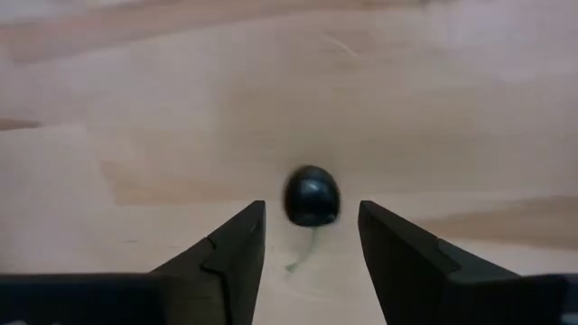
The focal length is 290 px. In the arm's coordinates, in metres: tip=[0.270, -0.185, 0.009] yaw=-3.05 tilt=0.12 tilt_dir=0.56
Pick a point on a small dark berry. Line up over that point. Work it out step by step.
Small dark berry: pixel (312, 196)
Where the gripper would land: (318, 202)
Gap right in the image ~ -0.003 m
Gap up in the image ~ 0.001 m
Image right, in the arm's axes = (cos(yaw), sin(yaw)) = (cos(-3.05), sin(-3.05)) = (-0.996, -0.091)
Image up, in the arm's axes = (-sin(yaw), cos(yaw)) = (0.091, -0.996)
Move = gap right * image right + gap up * image up = -0.003 * (-0.996, -0.091) + 0.001 * (0.091, -0.996) = (0.003, -0.001) m
New position = tip + move = (0.270, -0.185) + (0.003, -0.001) = (0.273, -0.186) m
Distance to move = sqrt(0.003**2 + (-0.001)**2) = 0.003 m
Already lined up (within 0.02 m)? 0.003 < 0.02, so yes
